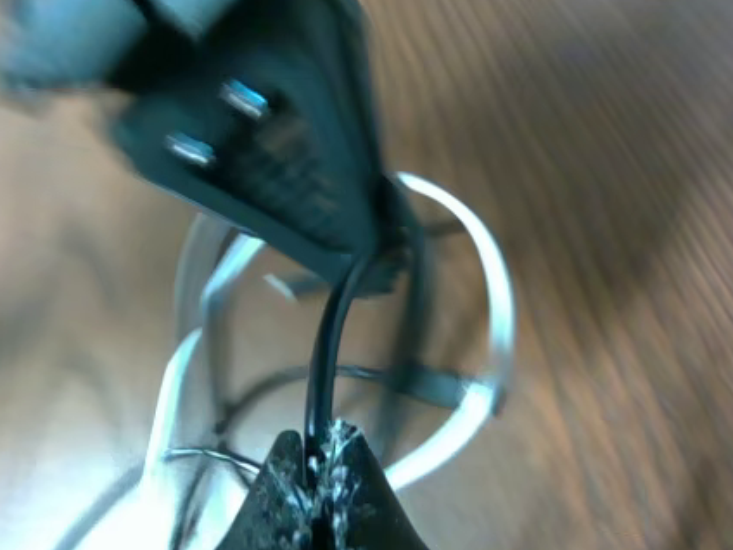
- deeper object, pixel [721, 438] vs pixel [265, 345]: Pixel [265, 345]
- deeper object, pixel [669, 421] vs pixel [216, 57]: Pixel [669, 421]
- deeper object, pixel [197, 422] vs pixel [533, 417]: Pixel [197, 422]
